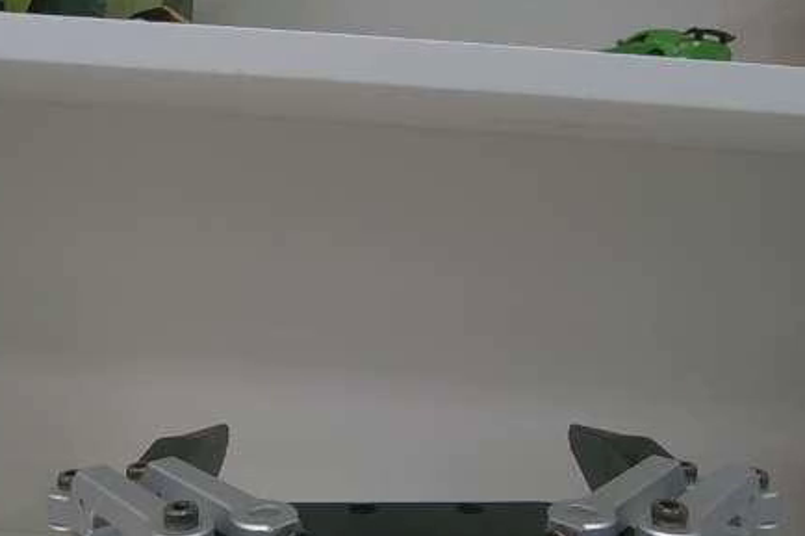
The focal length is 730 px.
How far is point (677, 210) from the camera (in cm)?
51.6
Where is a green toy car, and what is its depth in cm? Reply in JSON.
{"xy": [672, 41], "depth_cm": 32.9}
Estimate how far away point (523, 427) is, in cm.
54.3
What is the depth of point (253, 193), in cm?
52.4
